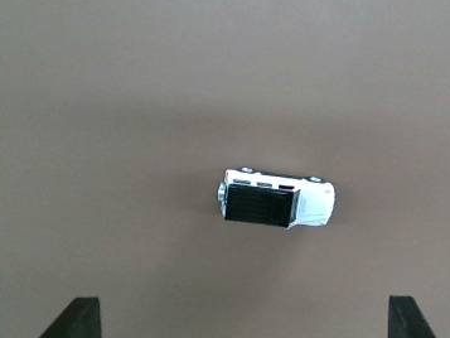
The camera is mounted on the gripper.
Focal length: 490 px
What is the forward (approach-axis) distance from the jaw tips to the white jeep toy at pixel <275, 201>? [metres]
Approx. 0.333 m.

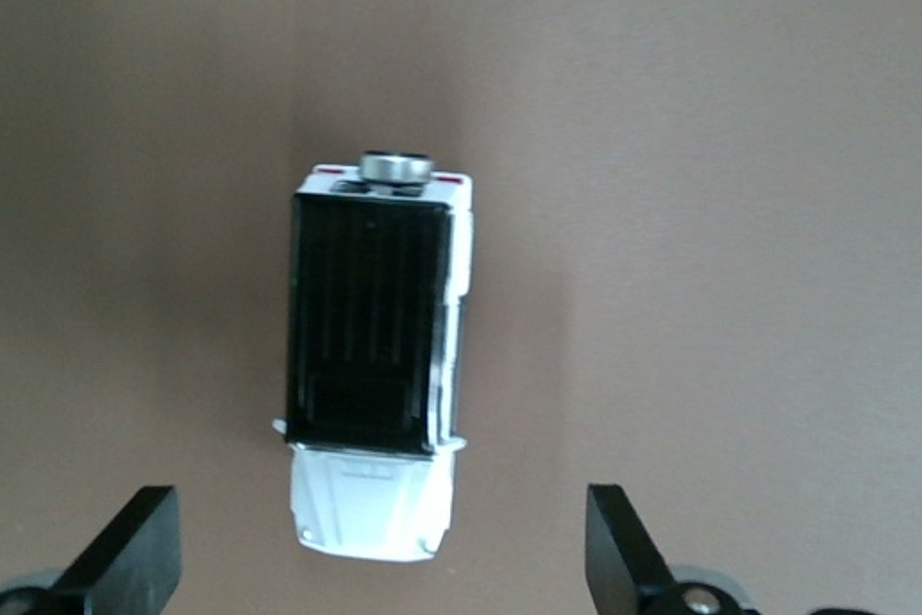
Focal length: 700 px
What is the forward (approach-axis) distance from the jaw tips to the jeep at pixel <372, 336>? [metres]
Approx. 0.008 m.

